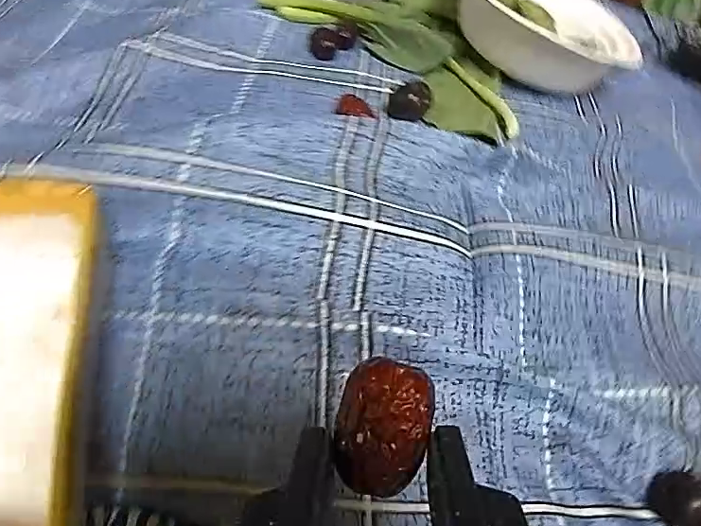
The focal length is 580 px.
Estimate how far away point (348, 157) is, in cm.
27.4
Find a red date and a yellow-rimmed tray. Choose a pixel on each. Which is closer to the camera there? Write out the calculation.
Red date: at (384, 426), depth ≈ 11.5 cm
Yellow-rimmed tray: at (81, 318), depth ≈ 16.4 cm
Depths: 11.5 < 16.4
Closer to the camera: red date
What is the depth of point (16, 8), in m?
0.35
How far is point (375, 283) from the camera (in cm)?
24.2
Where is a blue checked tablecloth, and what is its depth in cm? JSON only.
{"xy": [573, 318], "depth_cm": 25.0}
